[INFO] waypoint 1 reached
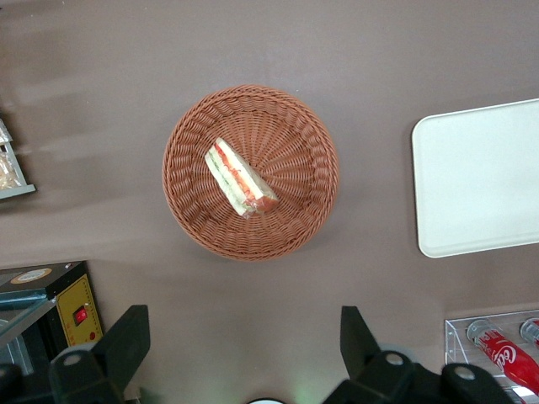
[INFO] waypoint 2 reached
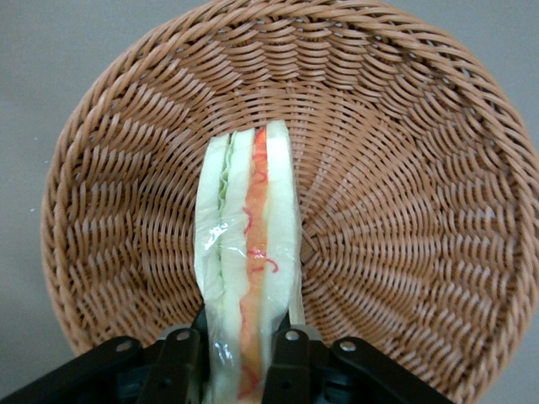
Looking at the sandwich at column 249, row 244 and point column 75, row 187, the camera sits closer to the sandwich at column 249, row 244.
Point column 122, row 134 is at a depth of 0.19 metres.
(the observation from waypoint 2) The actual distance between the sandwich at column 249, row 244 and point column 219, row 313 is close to 0.03 metres.
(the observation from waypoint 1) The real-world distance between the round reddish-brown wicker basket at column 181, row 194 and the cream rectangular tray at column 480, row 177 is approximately 0.54 metres.
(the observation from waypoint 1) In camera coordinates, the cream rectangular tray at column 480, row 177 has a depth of 0.59 metres.
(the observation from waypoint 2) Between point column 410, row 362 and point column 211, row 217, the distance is 0.18 metres.
